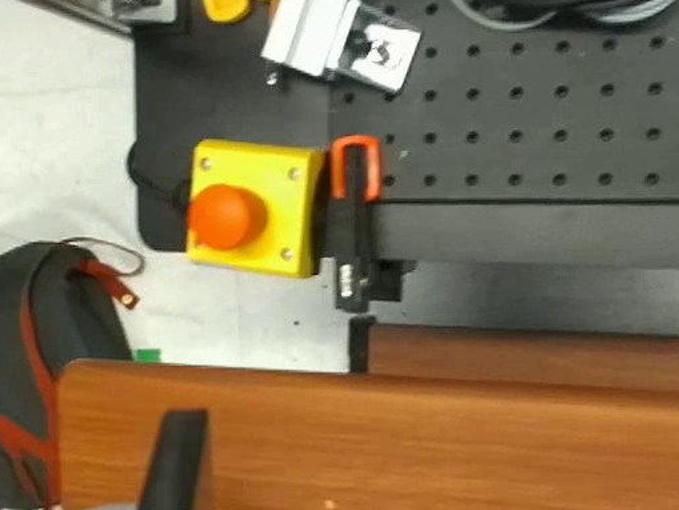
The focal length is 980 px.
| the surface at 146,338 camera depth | 4.7 ft |
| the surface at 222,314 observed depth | 4.6 ft |
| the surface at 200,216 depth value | 1.9 ft |
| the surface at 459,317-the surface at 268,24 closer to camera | the surface at 268,24 |
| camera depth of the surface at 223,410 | 2.0 ft |
